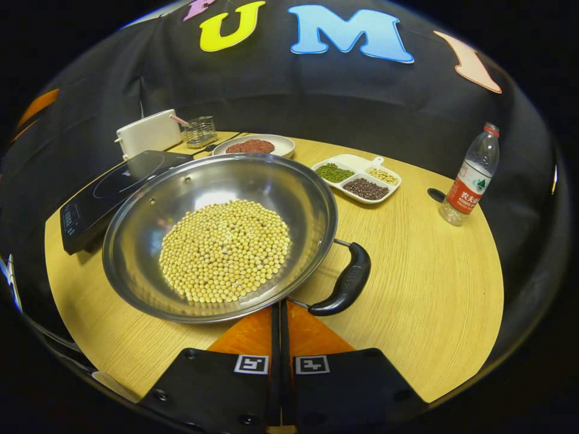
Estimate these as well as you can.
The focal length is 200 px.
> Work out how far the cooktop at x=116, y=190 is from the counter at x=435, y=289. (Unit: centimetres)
Somewhere around 56.8 cm.
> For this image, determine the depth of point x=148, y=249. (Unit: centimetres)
I'd estimate 19.7 cm.
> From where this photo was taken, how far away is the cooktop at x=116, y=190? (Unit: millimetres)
I'd estimate 270 mm.
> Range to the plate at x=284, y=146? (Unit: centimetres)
Roughly 50.9 cm from the viewpoint.
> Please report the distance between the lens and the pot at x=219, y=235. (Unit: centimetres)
Its depth is about 23.2 cm.
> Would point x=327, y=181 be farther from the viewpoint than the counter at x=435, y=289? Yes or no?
yes
